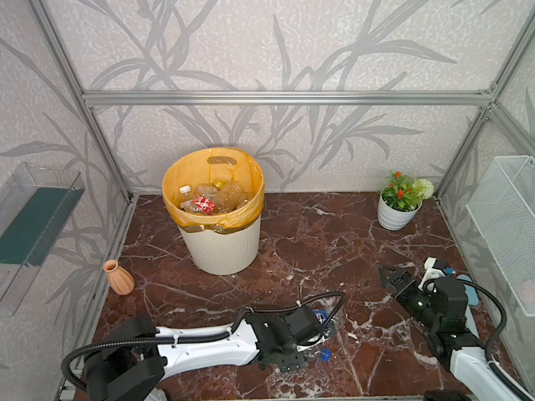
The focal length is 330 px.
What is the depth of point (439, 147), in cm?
112.5
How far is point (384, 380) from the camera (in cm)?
82.1
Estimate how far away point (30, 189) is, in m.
0.787
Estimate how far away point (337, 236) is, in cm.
110.6
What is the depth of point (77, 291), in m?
0.977
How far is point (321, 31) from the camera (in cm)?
84.6
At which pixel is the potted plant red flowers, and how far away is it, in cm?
(402, 196), 101.6 cm
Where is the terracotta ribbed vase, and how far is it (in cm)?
(118, 279), 90.6 cm
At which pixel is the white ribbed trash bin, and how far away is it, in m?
(221, 253), 0.905 m
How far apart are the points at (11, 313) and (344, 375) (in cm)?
72.8
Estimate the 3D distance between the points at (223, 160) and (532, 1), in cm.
86.1
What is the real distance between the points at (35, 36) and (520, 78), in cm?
124.4
